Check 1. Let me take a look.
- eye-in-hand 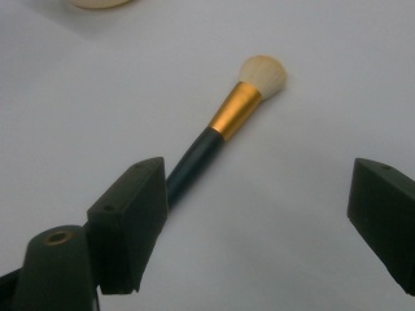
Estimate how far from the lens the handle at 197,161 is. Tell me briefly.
Looks like 18 cm.
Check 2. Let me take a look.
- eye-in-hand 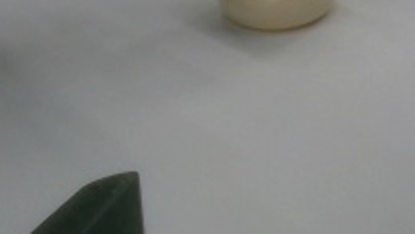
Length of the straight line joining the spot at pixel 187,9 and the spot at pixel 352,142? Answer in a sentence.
That's roughly 23 cm.
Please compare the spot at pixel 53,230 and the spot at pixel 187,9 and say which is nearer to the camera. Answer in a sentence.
The spot at pixel 53,230 is nearer.
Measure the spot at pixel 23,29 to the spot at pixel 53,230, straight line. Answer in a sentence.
It comes to 40 cm.
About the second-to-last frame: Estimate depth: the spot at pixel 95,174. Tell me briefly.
20 cm or so.
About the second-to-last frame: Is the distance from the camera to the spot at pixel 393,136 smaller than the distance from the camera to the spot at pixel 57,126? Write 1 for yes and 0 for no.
1
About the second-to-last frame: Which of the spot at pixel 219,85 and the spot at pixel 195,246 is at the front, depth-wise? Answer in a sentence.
Pretty sure it's the spot at pixel 195,246.
